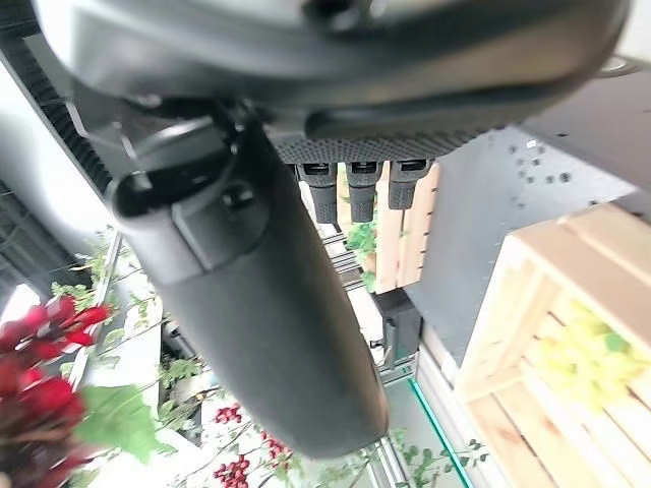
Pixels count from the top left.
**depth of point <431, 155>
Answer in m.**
Maybe 0.083 metres.

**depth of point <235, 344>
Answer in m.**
Maybe 0.054 metres.

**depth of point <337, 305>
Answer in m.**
Maybe 0.063 metres.

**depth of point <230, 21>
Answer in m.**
Maybe 0.036 metres.

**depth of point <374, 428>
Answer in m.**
Maybe 0.078 metres.

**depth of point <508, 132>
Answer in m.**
Maybe 0.430 metres.

